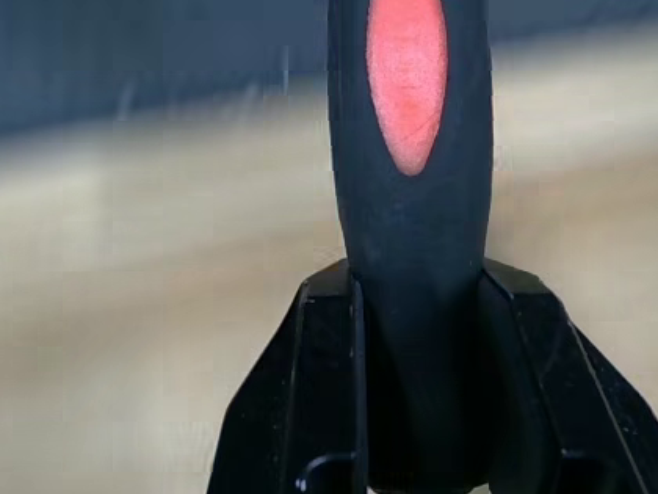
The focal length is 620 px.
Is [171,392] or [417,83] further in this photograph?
[171,392]

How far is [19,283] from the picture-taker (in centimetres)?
25.5

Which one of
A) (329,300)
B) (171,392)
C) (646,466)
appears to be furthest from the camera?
(171,392)

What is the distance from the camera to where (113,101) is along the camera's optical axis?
0.279 metres

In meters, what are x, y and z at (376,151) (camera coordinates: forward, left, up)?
(0.084, -0.007, 0.013)

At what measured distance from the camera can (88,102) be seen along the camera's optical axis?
0.278m

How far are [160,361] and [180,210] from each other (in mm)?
67

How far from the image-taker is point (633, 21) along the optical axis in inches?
10.99

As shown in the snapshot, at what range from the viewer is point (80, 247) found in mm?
260

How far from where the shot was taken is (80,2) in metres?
0.240

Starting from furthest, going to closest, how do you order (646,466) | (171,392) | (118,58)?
(118,58), (171,392), (646,466)

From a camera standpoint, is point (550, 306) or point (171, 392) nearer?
point (550, 306)

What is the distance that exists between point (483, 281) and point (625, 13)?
24.9cm

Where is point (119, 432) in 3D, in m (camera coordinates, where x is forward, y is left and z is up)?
(0.214, 0.071, -0.063)

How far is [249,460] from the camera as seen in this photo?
6.2 cm

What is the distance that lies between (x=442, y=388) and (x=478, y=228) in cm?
2.2

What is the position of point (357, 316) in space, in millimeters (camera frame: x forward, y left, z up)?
(77, -4, -9)

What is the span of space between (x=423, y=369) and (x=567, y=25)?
248 mm

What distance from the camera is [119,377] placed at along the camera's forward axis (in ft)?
0.738

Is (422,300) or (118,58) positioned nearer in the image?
(422,300)

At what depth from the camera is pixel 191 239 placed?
0.253 meters
